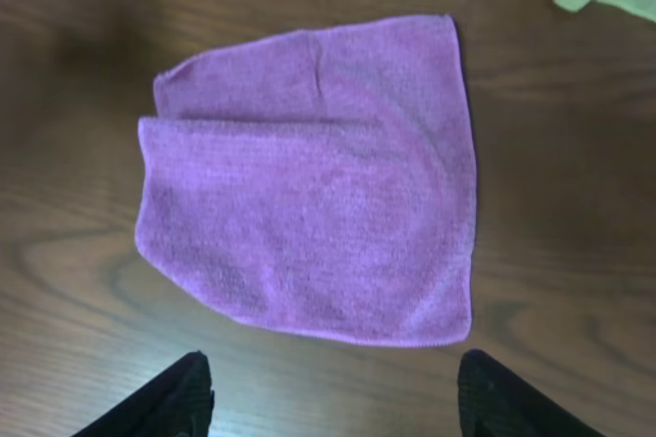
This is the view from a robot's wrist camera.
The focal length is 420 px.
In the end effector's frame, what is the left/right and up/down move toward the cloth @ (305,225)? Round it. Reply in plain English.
The alignment correction needed for the cloth @ (305,225) in the gripper frame is 2 centimeters to the left and 8 centimeters down.

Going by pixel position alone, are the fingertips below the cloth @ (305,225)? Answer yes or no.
Yes.

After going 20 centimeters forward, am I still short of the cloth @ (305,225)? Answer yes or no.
Yes.

